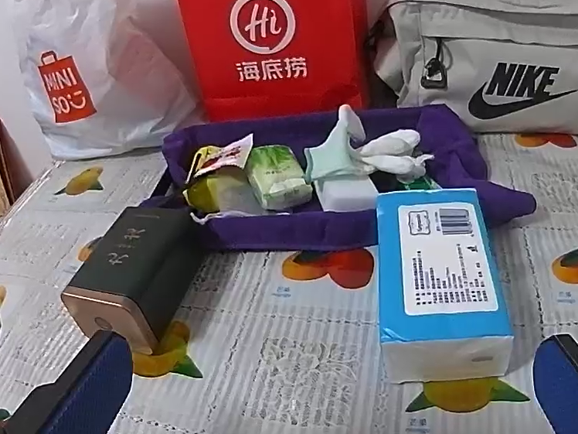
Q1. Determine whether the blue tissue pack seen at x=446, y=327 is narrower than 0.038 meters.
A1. no

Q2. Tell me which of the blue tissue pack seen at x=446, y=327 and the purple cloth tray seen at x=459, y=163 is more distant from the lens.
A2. the purple cloth tray

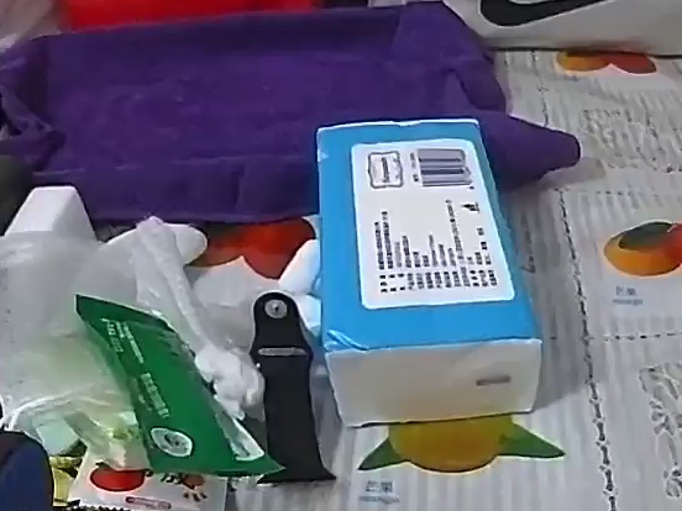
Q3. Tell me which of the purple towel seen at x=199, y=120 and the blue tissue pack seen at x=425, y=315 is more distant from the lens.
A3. the purple towel

